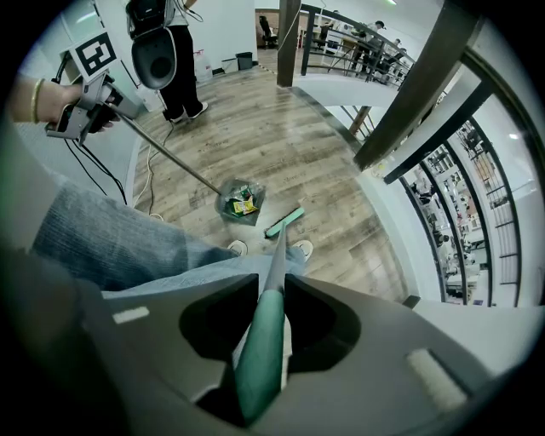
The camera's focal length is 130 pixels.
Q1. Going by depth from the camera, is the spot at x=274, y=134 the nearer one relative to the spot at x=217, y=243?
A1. No

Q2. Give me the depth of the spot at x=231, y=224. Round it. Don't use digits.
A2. Twenty-nine inches

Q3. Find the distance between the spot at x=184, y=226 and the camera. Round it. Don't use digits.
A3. Twenty-nine inches

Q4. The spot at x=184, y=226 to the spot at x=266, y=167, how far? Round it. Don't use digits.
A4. Twenty-seven inches

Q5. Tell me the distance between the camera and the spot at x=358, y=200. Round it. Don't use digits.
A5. Thirty-one inches

